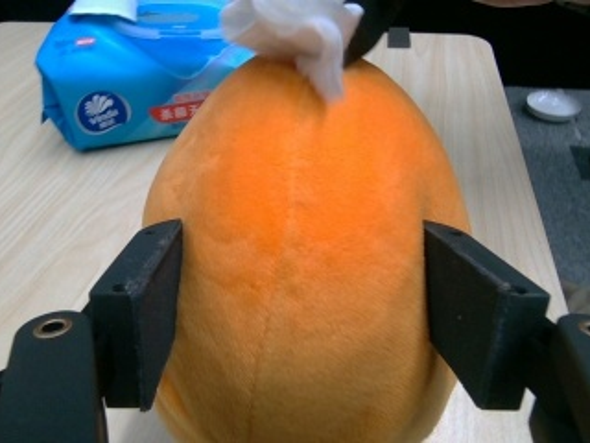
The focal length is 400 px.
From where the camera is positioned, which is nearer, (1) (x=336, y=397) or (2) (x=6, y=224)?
(1) (x=336, y=397)

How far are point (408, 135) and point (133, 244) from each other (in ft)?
0.222

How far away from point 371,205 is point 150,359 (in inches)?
2.06

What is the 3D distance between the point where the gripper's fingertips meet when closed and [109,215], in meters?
0.167

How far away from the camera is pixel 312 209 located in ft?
0.267

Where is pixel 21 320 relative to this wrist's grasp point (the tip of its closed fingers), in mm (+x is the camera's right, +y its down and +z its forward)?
(-135, 41, 72)

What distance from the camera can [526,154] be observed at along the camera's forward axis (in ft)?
4.322

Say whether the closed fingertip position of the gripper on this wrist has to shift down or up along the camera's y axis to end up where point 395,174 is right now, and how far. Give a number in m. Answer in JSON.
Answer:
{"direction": "up", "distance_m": 0.018}

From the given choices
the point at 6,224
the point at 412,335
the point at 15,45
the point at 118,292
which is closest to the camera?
the point at 118,292

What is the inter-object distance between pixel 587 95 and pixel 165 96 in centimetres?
177.1

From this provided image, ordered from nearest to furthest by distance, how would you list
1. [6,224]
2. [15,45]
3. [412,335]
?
[412,335] < [6,224] < [15,45]

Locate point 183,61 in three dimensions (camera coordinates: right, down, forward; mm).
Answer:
(-73, -105, 257)

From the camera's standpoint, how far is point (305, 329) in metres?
0.076

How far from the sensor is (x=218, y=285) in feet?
0.267

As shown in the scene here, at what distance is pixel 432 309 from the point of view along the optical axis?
0.089 m

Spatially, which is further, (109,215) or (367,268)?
(109,215)

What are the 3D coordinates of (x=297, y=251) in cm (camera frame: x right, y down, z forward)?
(0.0, 0.6, 7.9)

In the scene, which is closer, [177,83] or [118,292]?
[118,292]

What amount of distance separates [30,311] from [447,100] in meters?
0.317

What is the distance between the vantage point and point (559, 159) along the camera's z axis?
51.05 inches

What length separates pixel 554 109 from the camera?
4.632ft

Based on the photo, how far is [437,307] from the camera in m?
0.087

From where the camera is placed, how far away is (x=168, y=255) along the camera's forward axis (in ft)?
0.262

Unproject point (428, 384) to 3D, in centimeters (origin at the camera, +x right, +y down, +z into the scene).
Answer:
(2.8, 3.5, 8.8)

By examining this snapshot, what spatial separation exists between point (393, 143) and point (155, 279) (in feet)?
0.196

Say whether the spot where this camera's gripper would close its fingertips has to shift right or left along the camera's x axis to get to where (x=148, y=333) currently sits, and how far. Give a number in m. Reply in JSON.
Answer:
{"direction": "left", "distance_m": 0.026}

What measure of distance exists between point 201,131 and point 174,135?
0.678 ft
